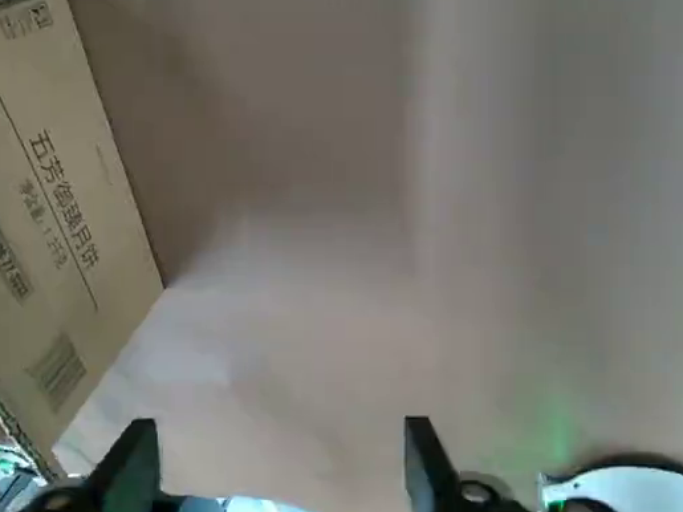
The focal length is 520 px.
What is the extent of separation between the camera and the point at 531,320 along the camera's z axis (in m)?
0.448

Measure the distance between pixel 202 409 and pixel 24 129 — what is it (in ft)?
1.509

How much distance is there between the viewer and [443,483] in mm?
110

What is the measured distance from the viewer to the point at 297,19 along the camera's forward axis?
1.096ft

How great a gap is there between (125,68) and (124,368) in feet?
1.421

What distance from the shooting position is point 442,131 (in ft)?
1.181

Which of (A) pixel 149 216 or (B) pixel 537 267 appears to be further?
(A) pixel 149 216

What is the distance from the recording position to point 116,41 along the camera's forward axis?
1.233ft

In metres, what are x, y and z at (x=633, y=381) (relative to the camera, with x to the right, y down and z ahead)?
(0.256, 0.110, 0.465)

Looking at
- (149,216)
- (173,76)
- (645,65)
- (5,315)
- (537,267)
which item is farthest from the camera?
(149,216)

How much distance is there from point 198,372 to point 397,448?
0.263 m

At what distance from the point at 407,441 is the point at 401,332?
0.364m

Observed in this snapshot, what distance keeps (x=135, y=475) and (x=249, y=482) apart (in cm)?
74.4

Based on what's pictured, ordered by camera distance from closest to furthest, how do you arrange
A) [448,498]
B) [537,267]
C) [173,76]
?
[448,498] < [173,76] < [537,267]

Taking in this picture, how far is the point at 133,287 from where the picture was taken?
49.4 centimetres

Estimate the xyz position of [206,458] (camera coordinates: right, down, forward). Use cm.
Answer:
(-21.1, 31.4, 78.9)

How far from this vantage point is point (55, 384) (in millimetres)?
401

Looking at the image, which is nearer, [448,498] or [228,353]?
[448,498]

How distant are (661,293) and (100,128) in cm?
46.6

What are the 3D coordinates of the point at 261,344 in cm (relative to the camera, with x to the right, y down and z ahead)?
(-8.9, 9.7, 56.6)

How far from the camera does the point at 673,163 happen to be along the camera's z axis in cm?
33.6

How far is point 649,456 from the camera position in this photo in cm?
52.2

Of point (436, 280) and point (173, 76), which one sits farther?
point (436, 280)
